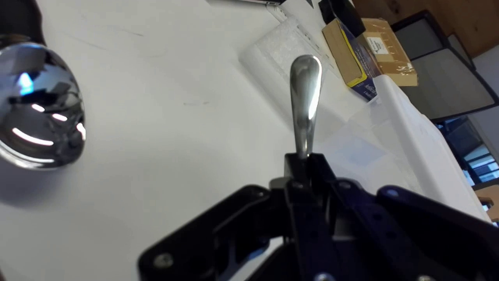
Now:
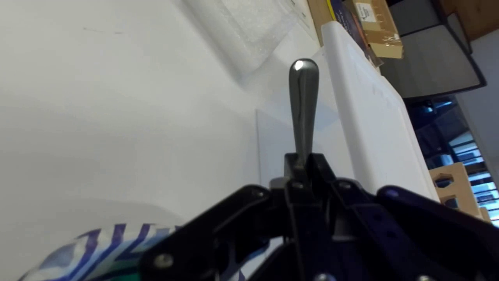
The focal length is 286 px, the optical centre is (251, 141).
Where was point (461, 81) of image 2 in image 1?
[475, 101]
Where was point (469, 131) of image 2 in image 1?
[484, 144]
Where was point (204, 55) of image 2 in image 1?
[265, 110]
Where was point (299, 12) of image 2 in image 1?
[323, 55]
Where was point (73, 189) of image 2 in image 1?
hidden
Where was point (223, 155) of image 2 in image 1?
hidden
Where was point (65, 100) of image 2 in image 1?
[183, 170]
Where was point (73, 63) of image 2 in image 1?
[183, 136]
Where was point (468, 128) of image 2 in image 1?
[482, 142]
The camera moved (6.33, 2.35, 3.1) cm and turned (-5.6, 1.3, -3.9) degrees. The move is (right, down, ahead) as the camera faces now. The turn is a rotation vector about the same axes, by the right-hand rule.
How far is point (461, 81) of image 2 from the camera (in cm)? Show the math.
Same point in image 1: (475, 101)
Lens distortion: small
Corrected for the turn = (475, 101) rotated by (5.6, -1.3, 3.9) degrees = (471, 88)
Shift in x = 471 - 461 = 10 px
Pixels from centre = 471 - 251 = 220 px
Depth = (focal length × move right - pixels from centre × move ahead) / shift = (286 × 6.33 - 220 × 3.1) / 10 = (1810.38 - 682) / 10 = 1128.38 / 10 = 112.8 cm
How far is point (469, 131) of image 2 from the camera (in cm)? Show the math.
Same point in image 1: (484, 144)
Lens distortion: small
Corrected for the turn = (484, 144) rotated by (5.6, -1.3, 3.9) degrees = (474, 132)
Shift in x = 474 - 469 = 5 px, too small to triangulate
Depth ≈ 279.5 cm
